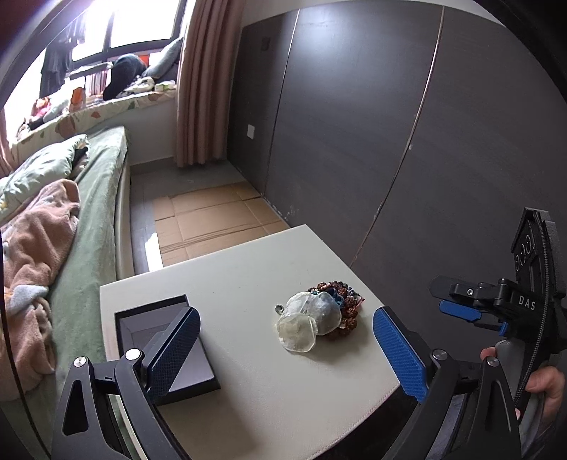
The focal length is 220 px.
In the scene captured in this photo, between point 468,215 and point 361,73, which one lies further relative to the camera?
point 361,73

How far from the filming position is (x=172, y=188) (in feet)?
4.320

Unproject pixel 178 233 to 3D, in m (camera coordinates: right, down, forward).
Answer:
(-0.548, -0.064, 1.024)

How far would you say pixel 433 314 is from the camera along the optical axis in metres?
0.585

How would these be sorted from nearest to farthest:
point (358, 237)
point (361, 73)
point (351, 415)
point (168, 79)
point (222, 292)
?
1. point (351, 415)
2. point (222, 292)
3. point (361, 73)
4. point (358, 237)
5. point (168, 79)

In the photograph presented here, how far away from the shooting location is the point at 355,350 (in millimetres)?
288

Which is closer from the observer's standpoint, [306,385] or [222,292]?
[306,385]

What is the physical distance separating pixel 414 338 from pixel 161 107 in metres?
1.779

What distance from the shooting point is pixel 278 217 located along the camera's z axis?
1252 mm

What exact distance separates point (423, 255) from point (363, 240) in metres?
0.254

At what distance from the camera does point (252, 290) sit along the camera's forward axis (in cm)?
34.3

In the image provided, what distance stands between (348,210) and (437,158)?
411mm

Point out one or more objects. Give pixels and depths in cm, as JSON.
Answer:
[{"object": "open box", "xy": [192, 369], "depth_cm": 22.4}]

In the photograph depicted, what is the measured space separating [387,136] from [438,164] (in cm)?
19.6

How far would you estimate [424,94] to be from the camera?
415mm

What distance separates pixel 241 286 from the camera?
1.132ft

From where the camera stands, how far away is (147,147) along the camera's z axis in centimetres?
130.0

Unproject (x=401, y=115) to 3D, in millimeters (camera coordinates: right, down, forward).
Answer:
(353, -399, 506)
